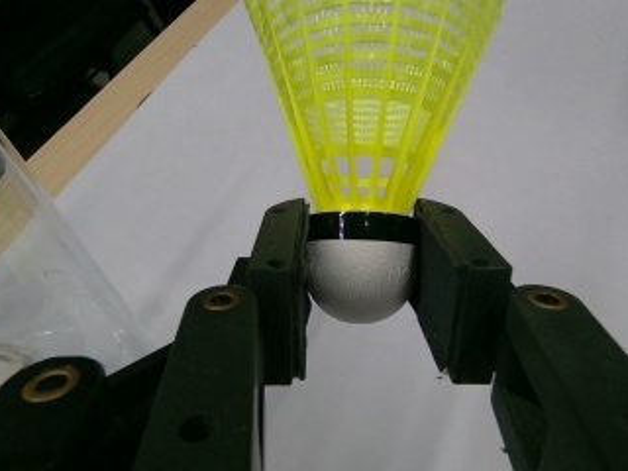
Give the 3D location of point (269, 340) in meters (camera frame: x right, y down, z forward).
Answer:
(-0.008, 0.019, 0.076)

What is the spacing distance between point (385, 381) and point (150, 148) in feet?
0.826

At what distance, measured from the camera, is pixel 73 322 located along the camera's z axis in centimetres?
26.3

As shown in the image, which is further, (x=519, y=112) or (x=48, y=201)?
(x=48, y=201)

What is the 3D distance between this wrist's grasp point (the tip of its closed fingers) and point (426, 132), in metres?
0.037

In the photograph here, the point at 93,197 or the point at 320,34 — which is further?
the point at 93,197

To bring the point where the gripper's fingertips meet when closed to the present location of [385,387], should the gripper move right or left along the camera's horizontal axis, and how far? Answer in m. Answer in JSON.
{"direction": "right", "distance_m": 0.020}

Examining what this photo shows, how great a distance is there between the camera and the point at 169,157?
328 mm

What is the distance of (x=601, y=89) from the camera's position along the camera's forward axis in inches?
11.12

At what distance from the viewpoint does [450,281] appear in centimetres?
7.3

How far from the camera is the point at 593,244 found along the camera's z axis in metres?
0.223

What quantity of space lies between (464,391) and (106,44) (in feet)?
3.755

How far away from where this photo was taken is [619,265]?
0.701 feet

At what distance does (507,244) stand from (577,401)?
0.657 feet

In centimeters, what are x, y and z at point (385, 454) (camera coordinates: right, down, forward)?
(3.2, 9.8, 18.9)

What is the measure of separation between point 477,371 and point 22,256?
32.4cm

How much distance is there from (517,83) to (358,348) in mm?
224

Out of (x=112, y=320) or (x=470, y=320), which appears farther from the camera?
(x=112, y=320)

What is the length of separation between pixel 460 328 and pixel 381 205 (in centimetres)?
2.8

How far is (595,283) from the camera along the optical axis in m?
0.211

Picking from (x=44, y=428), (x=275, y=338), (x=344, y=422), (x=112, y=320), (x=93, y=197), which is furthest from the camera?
(x=93, y=197)

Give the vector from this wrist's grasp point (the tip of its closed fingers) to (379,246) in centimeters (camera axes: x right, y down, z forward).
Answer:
(-0.2, 0.0, -2.7)

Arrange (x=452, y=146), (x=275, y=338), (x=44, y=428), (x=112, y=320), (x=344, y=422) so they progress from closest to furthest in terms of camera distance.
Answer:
(x=44, y=428)
(x=275, y=338)
(x=344, y=422)
(x=112, y=320)
(x=452, y=146)

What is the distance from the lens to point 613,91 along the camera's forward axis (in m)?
0.279

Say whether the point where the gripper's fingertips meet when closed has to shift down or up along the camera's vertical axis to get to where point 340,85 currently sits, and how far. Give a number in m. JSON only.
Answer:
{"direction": "up", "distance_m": 0.030}

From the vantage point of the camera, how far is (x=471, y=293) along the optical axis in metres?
0.070

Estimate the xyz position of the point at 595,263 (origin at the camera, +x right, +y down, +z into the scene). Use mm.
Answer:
(149, 15, 217)
